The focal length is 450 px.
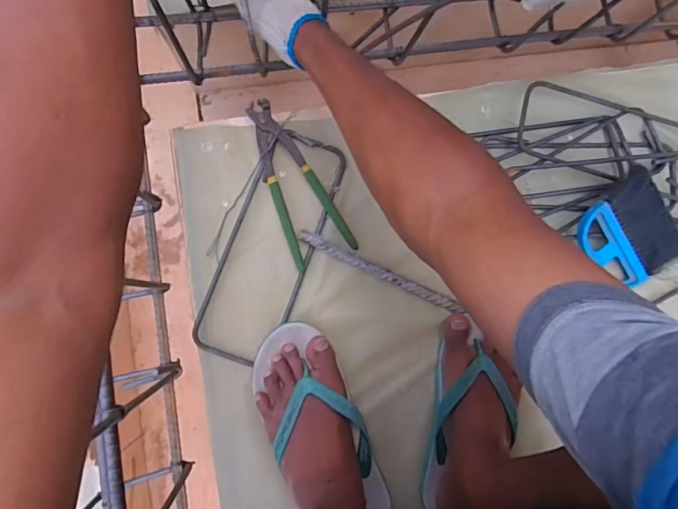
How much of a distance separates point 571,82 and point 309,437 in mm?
610

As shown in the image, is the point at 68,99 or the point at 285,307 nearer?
the point at 68,99

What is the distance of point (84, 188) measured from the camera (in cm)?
19.2

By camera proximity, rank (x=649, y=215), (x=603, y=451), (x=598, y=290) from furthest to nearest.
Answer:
1. (x=649, y=215)
2. (x=598, y=290)
3. (x=603, y=451)

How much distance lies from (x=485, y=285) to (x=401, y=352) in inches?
13.47

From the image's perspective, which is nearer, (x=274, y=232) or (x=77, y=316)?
(x=77, y=316)

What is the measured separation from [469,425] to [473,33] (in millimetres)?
568

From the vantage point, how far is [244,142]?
597mm

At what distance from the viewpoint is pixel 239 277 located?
0.586 metres

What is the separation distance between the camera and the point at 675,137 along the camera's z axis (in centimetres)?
61.6

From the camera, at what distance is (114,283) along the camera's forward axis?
20.5 centimetres

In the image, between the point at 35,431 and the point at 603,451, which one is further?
the point at 603,451

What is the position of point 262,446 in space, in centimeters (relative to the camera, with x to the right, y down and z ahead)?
(-9.1, 23.0, 56.2)

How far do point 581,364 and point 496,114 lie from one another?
475mm

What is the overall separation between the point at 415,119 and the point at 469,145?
1.85 inches

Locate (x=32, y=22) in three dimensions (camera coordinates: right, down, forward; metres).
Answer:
(-0.120, -0.092, 0.181)

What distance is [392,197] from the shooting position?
35.1 centimetres

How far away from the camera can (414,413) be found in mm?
594

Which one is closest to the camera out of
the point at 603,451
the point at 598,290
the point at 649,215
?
the point at 603,451

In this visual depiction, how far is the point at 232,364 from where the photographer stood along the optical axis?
577mm

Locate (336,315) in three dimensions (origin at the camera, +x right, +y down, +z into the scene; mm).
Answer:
(-3, 77, 587)

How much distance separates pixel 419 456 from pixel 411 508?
6.0 cm

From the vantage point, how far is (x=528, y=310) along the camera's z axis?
0.240 metres
